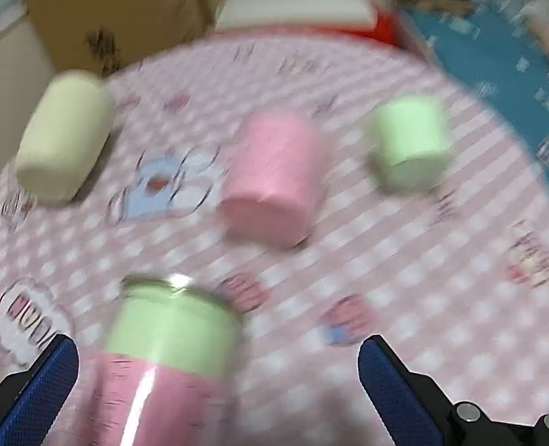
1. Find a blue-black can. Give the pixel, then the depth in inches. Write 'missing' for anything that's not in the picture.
missing
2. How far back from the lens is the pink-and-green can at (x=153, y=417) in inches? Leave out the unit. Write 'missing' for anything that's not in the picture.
4.3
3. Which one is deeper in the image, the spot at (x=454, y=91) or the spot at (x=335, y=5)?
spot at (x=335, y=5)
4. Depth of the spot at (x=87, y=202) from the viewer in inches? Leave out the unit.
10.7
